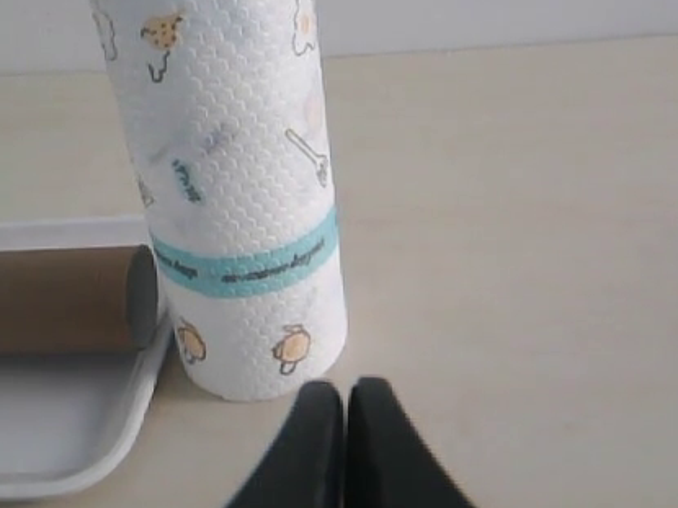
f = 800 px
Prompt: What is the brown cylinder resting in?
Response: The brown cylinder is resting in a pale tray with a raised rim.

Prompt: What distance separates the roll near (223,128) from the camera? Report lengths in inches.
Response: 11.5 in

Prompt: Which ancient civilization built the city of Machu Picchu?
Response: The Inca

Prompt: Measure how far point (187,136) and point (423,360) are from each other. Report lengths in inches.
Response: 6.1 in

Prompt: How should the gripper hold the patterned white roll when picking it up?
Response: Grip it gently around its sides and keep it upright so that the soft paper isn't crushed.

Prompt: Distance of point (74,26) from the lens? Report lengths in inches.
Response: 26.8 in

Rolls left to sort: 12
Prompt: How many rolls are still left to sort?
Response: There are 12 rolls left to sort.

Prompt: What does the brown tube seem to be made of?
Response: Cardboard

